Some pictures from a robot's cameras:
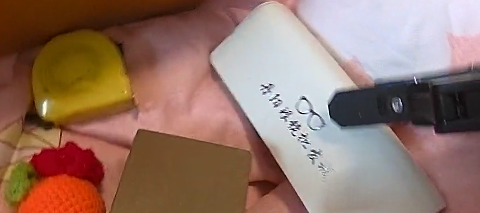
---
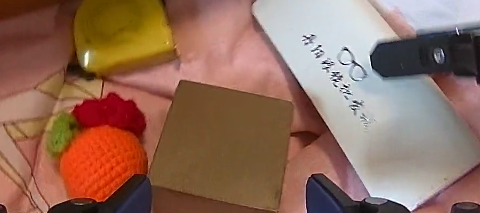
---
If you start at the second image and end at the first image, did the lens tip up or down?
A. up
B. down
A

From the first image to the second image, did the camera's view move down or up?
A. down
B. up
A

